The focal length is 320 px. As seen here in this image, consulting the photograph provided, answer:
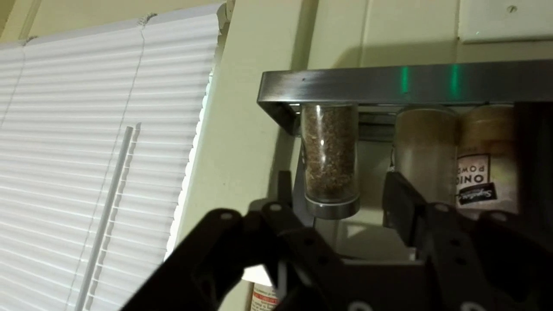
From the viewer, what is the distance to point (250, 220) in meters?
0.12

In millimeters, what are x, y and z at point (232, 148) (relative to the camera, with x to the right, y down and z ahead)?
(-47, -8, 316)

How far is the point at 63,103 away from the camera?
2.041 feet

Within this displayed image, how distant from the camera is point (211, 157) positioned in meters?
0.32

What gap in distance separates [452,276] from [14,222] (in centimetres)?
73.7

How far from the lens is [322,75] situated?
223mm

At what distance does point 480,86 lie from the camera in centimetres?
18.3

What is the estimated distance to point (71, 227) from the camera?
51.7 cm

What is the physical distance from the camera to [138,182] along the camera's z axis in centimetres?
48.7

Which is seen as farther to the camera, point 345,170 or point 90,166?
point 90,166

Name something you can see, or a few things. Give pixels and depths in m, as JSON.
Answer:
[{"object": "grey metal cap", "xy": [333, 208], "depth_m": 0.238}, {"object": "onion powder jar", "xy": [486, 172], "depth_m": 0.204}, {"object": "bottom shelf", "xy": [345, 84], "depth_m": 0.216}]

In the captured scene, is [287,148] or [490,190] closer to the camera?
[490,190]

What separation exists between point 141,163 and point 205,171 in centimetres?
22.4

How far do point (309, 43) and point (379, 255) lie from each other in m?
0.22

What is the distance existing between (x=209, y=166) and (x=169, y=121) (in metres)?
0.21

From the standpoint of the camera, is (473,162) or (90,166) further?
(90,166)

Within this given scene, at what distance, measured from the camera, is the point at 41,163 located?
599 millimetres

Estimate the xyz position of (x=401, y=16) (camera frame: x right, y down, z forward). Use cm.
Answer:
(11.8, -13.6, 30.7)
